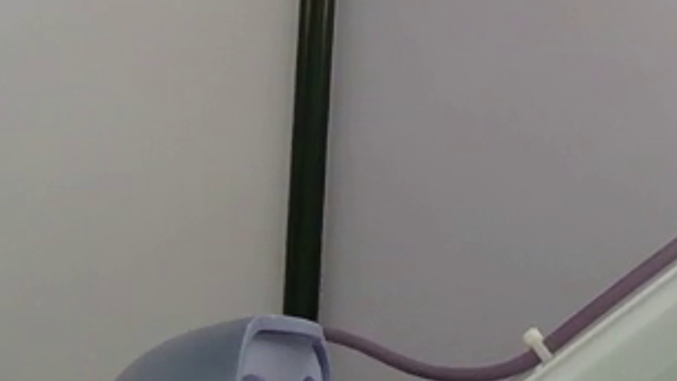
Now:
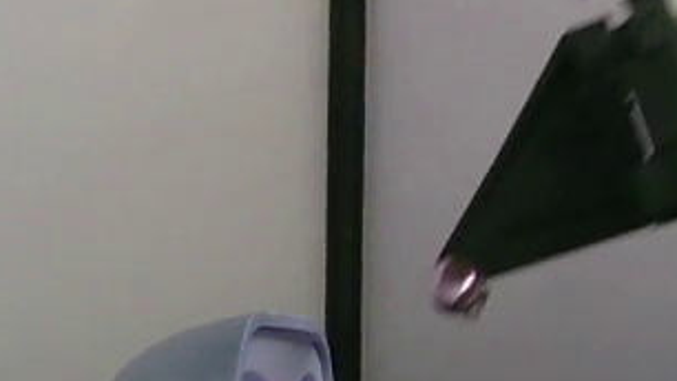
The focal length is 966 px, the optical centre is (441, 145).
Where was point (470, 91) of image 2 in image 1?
[422, 208]
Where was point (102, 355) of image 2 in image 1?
out of view
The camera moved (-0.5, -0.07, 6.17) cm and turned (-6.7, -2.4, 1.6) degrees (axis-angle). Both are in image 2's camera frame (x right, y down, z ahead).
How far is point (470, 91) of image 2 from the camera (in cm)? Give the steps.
In image 1: (422, 208)
Lens distortion: small
With the camera's turn undone = (422, 208) rotated by (6.7, 2.4, -1.6) degrees = (463, 95)
Parallax in x = 463 - 470 = -7 px, too small to triangulate
Estimated depth: about 96.0 cm
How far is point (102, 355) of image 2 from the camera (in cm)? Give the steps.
In image 1: out of view, so can't triangulate
Estimated depth: about 81.8 cm
